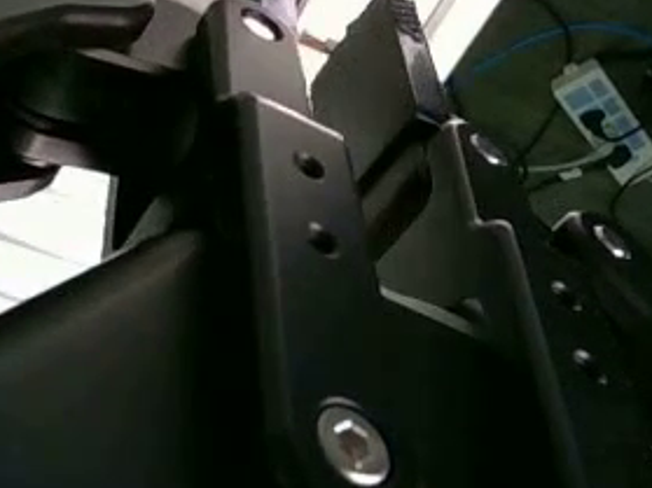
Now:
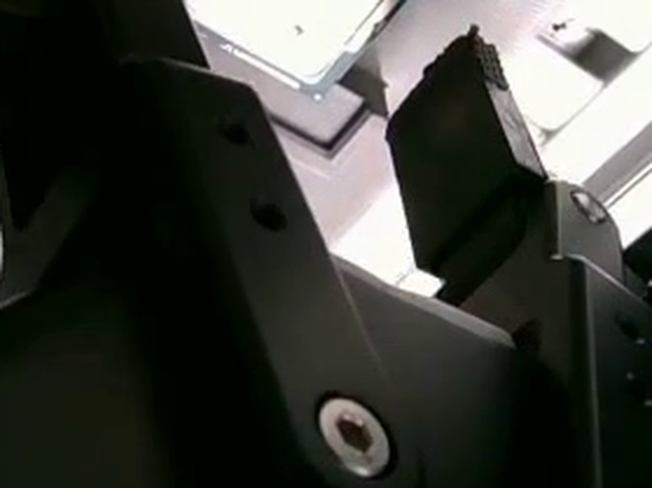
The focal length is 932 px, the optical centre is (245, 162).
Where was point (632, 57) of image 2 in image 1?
out of view
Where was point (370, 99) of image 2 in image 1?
out of view
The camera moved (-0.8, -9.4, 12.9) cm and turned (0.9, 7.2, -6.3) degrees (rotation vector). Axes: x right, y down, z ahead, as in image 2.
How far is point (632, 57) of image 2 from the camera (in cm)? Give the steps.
Same point in image 1: out of view, so can't triangulate
Depth ≈ 18.3 cm
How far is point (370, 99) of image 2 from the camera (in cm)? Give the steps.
Same point in image 1: out of view, so can't triangulate
Depth ≈ 17.1 cm
